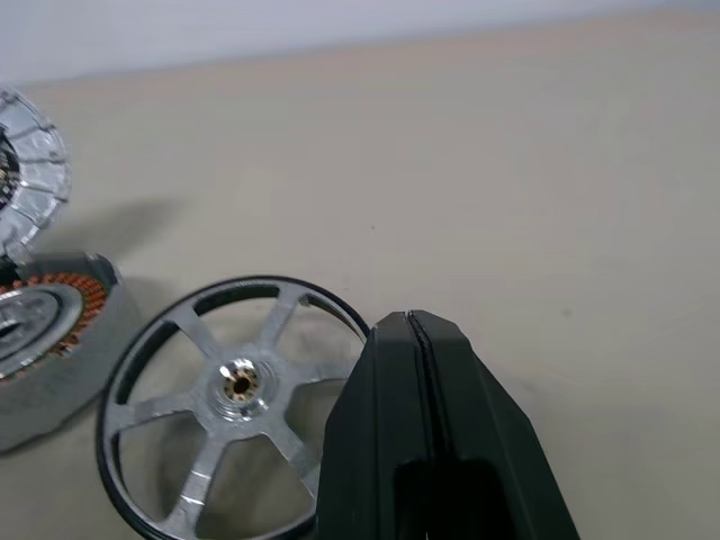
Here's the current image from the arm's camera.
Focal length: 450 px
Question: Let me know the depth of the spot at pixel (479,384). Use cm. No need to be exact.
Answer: Depth: 7 cm.

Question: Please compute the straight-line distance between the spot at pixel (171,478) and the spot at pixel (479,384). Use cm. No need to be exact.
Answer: Straight line: 11 cm.

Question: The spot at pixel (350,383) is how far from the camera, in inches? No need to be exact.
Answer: Close to 3 in.

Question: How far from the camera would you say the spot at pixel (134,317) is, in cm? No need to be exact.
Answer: I'd estimate 19 cm.

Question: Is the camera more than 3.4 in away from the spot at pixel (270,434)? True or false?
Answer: true

